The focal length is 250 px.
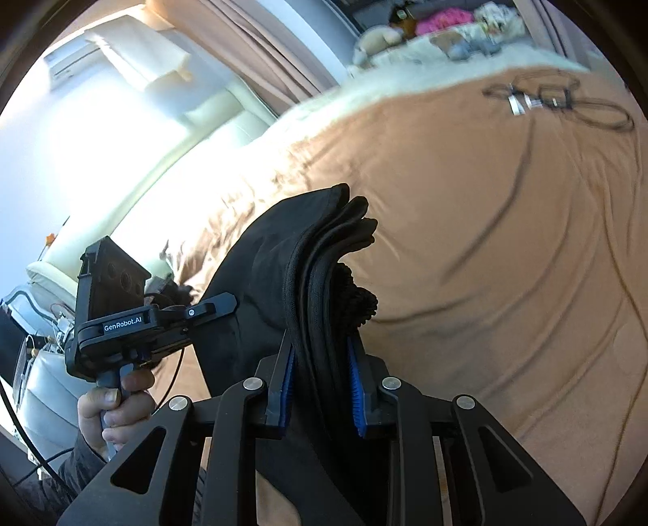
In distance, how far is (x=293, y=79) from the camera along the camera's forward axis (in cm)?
127.3

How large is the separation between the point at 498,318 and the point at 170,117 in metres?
1.586

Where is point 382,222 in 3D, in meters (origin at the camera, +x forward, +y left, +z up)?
(0.350, -0.084, 0.071)

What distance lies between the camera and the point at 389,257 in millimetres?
308

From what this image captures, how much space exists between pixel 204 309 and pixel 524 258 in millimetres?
281

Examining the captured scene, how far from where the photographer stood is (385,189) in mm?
388

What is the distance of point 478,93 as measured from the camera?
14.55 inches

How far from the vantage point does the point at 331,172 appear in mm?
538

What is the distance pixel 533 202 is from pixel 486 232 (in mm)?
76

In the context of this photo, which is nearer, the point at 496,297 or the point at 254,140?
the point at 496,297

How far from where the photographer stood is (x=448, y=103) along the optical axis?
0.412 meters

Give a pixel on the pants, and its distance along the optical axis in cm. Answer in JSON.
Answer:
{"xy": [320, 259], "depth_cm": 10.2}

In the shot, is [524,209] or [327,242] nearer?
[327,242]

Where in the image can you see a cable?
(567,101)

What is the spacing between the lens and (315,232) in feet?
0.354

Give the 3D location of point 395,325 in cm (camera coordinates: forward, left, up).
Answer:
(24.7, -7.3, -5.6)

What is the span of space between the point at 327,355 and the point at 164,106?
159.5cm

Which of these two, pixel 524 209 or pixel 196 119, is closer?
pixel 524 209

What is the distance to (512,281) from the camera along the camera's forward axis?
185mm
